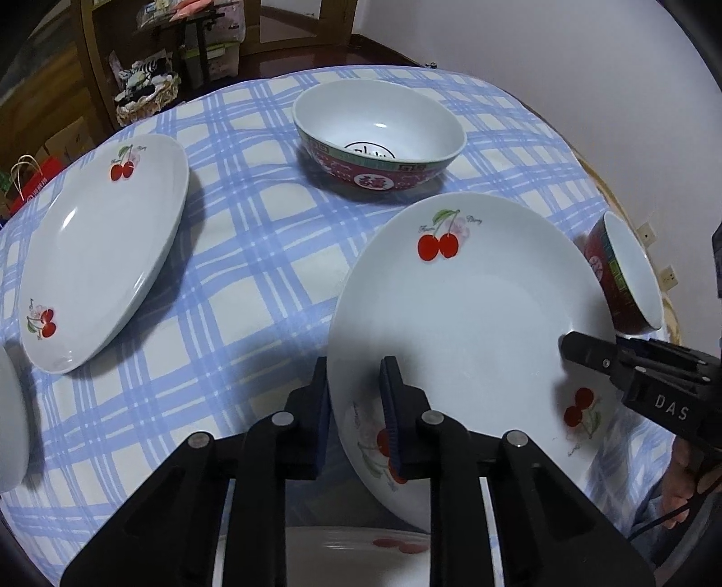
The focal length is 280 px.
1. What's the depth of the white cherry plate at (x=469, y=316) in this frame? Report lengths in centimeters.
15 centimeters, roughly.
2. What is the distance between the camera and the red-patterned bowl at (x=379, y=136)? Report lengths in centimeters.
I'd estimate 20 centimeters.
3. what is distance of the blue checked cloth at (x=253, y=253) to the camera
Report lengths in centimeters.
I'd say 15 centimeters.
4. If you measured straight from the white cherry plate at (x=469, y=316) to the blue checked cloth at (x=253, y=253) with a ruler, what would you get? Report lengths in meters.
That's roughly 0.13 meters.
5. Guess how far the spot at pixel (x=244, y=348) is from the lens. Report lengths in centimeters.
Depth: 13 centimeters.
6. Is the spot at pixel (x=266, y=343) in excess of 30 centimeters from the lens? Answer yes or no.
No
